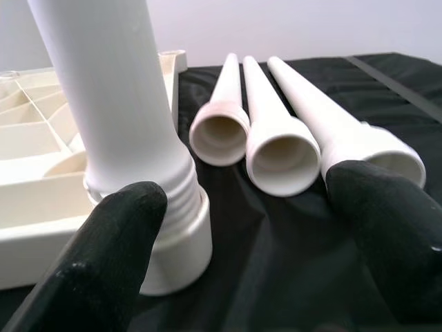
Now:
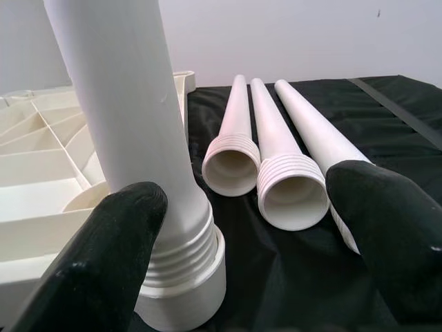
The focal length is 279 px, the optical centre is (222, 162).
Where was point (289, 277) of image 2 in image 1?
[278, 238]
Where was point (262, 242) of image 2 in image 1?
[251, 207]
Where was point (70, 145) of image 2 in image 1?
[53, 118]
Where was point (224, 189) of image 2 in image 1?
[213, 158]
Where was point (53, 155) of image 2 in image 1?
[35, 128]
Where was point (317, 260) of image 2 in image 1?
[307, 222]
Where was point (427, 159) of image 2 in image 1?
[420, 128]
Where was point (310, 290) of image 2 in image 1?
[299, 251]
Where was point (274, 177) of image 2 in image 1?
[263, 139]
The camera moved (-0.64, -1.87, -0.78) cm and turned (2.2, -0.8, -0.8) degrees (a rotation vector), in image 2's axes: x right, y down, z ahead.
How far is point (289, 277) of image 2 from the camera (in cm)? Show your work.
In image 1: (278, 238)
Lens distortion: small
With the camera's turn undone = (278, 238) rotated by (-2.2, 0.8, 0.8) degrees = (282, 251)
Shift in y = 251 - 277 = -26 px
Pixels from centre = 251 - 162 = 89 px
Depth = (focal length × move down - pixels from centre × move ahead) / shift = (279 × (-1.87) - 89 × (-0.78)) / (-26) = (-521.73 - (-69.42)) / (-26) = -452.31 / (-26) = 17.4 cm
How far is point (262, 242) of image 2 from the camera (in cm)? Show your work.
In image 1: (251, 207)
Lens distortion: small
With the camera's turn undone = (251, 207) rotated by (-2.2, 0.8, 0.8) degrees = (254, 219)
Shift in y = 219 - 242 = -23 px
Pixels from centre = 219 - 162 = 57 px
Depth = (focal length × move down - pixels from centre × move ahead) / shift = (279 × (-1.87) - 57 × (-0.78)) / (-23) = (-521.73 - (-44.46)) / (-23) = -477.27 / (-23) = 20.8 cm
